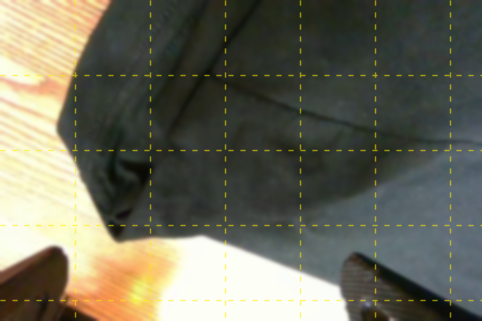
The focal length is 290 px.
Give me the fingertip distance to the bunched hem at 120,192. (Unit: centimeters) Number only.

8.1

